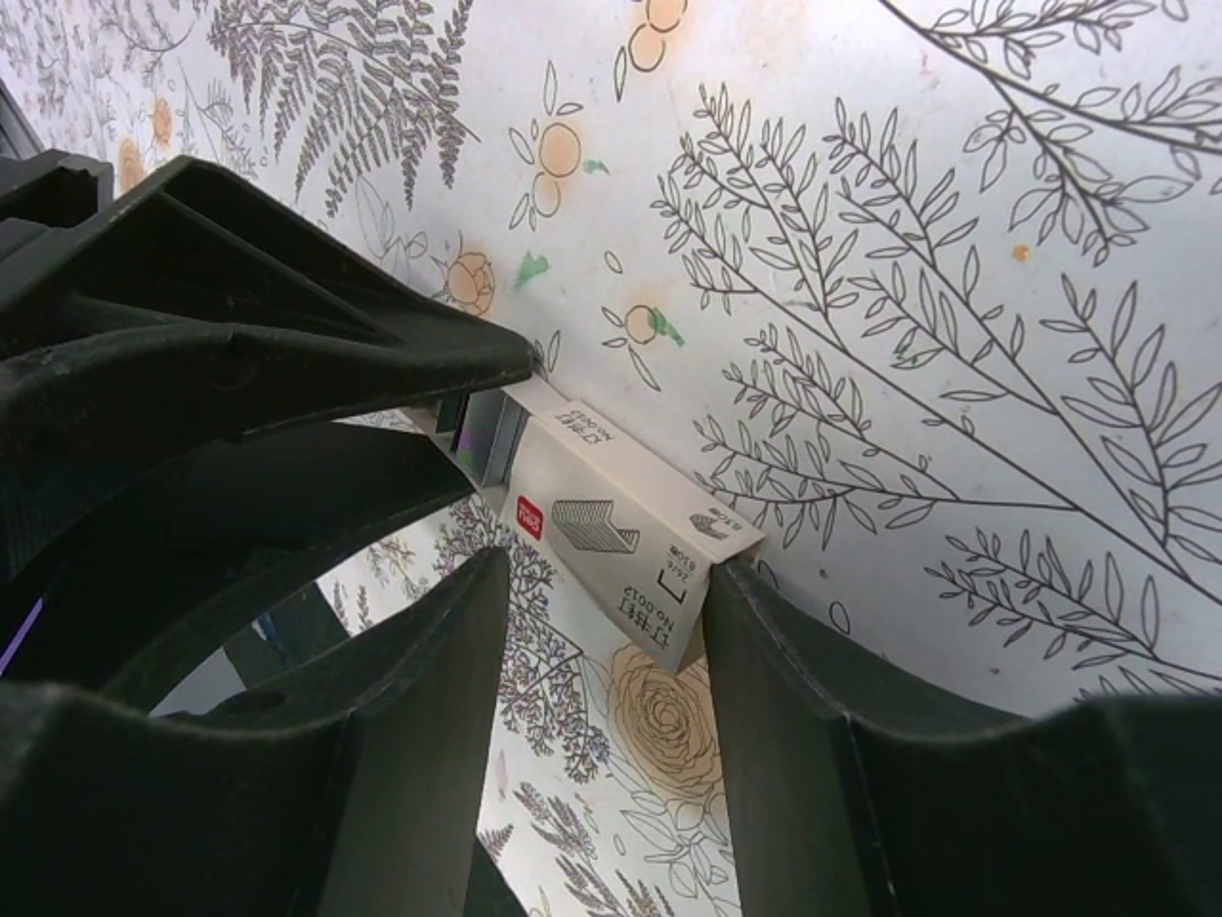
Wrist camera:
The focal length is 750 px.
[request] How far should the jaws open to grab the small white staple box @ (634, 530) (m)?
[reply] Probably around 0.03 m.
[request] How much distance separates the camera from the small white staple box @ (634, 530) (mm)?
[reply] Roughly 145 mm from the viewpoint.
